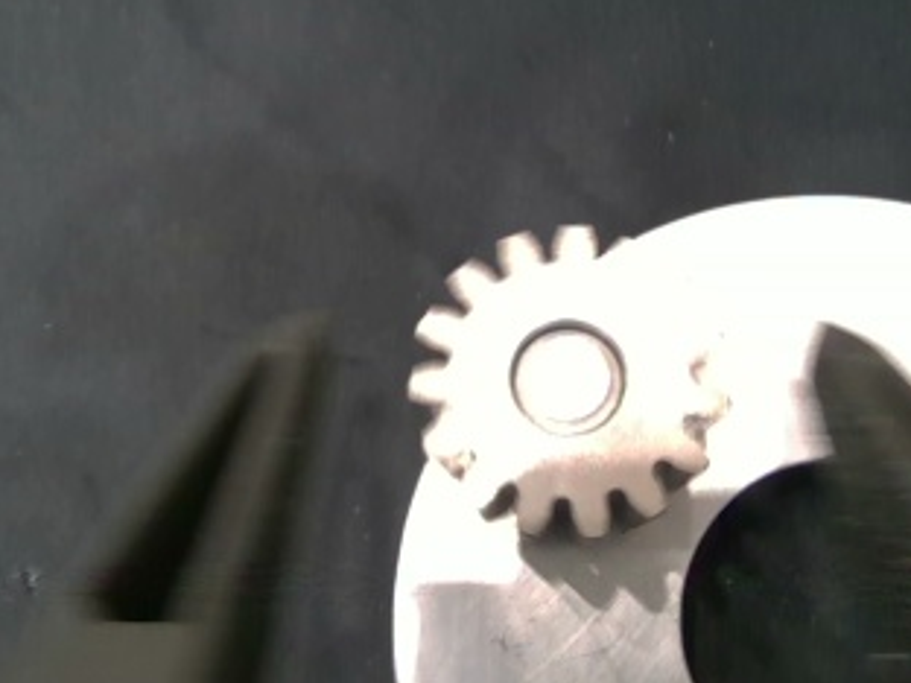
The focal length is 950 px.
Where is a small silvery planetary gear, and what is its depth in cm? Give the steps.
Position in the image: (573, 404)
Edges: (472, 263), (635, 519)
Apparent size = sqrt((635 - 472)^2 + (519 - 263)^2) = 303 px
True size ≈ 3.7 cm
Depth = focal length * true size / apparent size = 950 * 3.7 / 303 = 11.6 cm
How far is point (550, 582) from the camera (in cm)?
14.9
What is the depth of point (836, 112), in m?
0.173
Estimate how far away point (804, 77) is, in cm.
17.5
